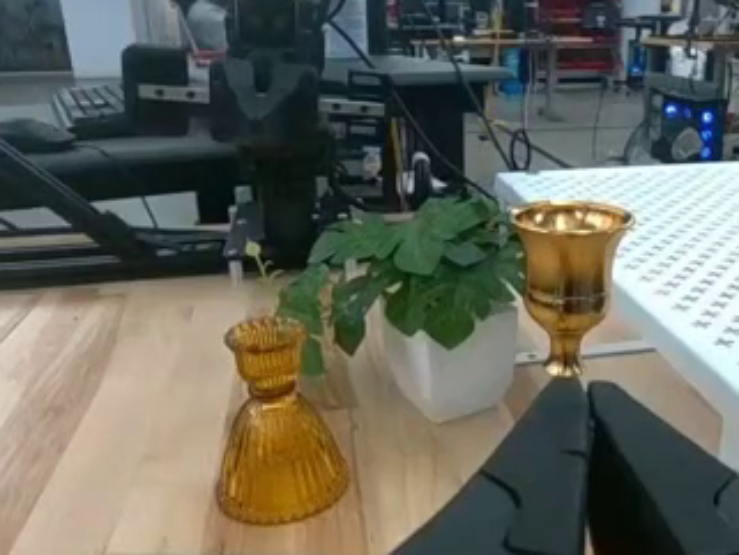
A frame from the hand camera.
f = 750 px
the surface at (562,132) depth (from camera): 180.3 inches
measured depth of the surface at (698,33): 165.8 inches
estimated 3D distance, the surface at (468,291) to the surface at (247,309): 12.0 inches
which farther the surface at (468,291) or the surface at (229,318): the surface at (229,318)
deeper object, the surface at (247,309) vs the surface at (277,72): the surface at (247,309)
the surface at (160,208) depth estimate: 42.9 inches
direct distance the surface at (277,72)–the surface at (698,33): 172.2 inches
